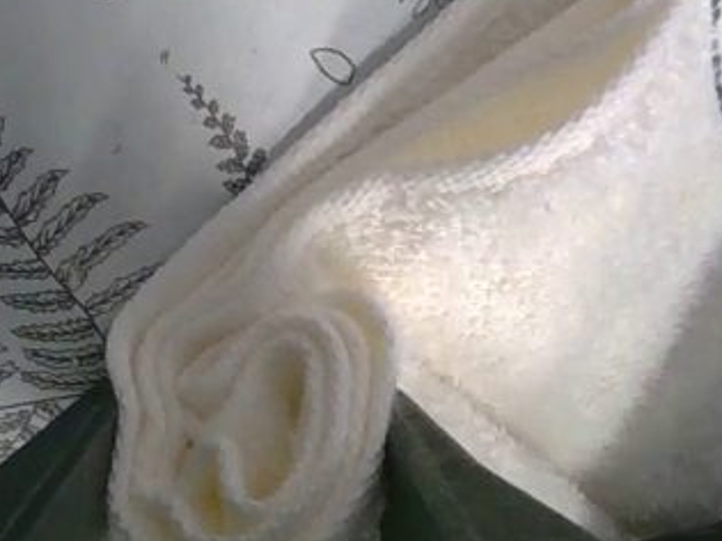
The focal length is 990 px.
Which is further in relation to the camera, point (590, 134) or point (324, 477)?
point (590, 134)

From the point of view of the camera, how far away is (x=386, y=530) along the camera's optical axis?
0.112 m

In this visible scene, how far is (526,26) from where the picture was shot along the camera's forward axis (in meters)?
0.144

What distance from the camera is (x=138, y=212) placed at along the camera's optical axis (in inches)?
5.17

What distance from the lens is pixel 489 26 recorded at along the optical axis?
0.142 meters

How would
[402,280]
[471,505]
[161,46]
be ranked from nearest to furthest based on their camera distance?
[471,505] → [161,46] → [402,280]

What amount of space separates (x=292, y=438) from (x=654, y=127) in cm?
7.7

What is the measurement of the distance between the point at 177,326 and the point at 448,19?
0.057 m

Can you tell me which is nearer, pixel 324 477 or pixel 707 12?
pixel 324 477

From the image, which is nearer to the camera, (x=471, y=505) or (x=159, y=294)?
(x=471, y=505)

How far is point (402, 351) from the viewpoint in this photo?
155 millimetres

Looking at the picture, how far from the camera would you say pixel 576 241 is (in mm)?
163

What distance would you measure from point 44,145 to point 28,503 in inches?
1.83

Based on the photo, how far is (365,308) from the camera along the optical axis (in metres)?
0.138

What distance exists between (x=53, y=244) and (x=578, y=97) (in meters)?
0.076

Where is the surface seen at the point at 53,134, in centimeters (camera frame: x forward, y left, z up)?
(11.8, 3.8, 1.7)

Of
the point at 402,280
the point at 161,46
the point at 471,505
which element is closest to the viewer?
the point at 471,505

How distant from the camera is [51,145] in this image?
0.119 m

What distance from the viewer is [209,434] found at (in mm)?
128

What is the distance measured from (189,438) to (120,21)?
5.4 centimetres

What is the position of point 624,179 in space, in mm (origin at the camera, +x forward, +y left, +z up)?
(162, -41, 14)

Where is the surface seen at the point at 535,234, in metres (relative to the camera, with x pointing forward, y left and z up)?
(0.156, -0.026, 0.005)

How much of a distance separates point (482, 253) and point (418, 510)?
0.063 metres
